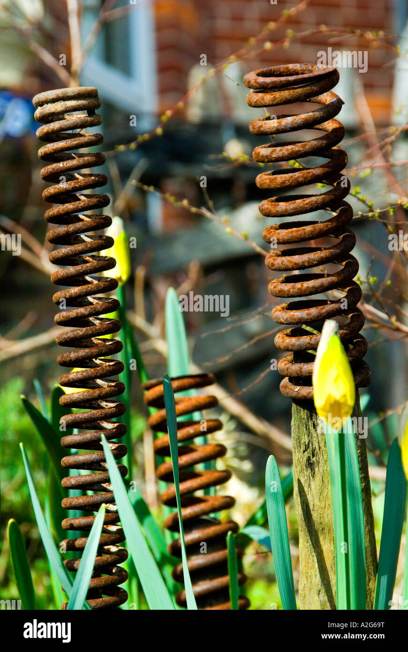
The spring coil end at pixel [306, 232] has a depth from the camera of 22.3 inches.
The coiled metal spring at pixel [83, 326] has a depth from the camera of 24.1 inches.
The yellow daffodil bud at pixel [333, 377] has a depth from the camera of 19.9 inches.
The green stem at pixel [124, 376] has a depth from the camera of 27.8 inches.
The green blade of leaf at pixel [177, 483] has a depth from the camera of 23.1 inches.
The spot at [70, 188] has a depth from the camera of 23.2 inches.
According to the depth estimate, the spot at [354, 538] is 21.4 inches from the camera.
